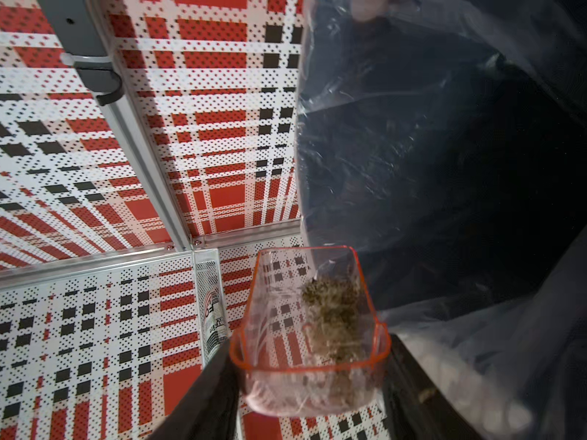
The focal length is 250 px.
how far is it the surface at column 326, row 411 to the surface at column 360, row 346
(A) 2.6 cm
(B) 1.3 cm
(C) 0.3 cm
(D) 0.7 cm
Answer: A
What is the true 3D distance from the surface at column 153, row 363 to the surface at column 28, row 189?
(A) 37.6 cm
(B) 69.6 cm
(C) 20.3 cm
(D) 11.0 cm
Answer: A
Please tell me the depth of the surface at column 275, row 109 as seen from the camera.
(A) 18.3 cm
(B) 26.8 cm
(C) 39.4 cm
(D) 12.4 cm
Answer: C
